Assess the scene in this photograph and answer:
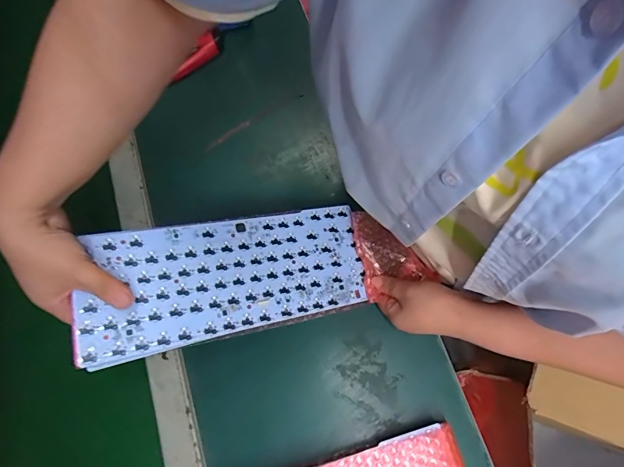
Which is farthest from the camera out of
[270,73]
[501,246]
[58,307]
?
[270,73]

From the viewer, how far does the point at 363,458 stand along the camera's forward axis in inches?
15.94

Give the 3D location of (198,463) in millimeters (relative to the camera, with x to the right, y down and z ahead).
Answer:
(-126, 255, 432)

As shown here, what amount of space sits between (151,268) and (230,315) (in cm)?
9.1

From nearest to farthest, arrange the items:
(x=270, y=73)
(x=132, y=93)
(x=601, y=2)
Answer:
(x=601, y=2) < (x=132, y=93) < (x=270, y=73)

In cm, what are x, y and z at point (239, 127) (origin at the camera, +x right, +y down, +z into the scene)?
(-10.6, -15.5, 57.0)

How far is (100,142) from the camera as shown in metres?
0.323

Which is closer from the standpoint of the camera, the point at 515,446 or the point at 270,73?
the point at 270,73

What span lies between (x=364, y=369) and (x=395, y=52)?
36.1cm

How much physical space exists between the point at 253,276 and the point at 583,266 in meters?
0.304

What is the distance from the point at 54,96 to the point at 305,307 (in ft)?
0.968

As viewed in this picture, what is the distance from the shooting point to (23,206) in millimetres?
306

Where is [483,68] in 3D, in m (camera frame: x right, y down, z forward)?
(0.076, -0.073, 0.172)

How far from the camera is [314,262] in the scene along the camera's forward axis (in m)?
0.454

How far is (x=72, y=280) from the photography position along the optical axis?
336mm

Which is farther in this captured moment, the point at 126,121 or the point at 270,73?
the point at 270,73

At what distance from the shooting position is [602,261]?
0.604 ft

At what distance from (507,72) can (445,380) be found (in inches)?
14.85

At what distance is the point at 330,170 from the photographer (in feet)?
1.769

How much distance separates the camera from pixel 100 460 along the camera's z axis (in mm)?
807

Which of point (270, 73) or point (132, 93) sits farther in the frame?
point (270, 73)

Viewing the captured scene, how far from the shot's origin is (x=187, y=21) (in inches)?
12.10

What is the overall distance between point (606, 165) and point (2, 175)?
0.387 m
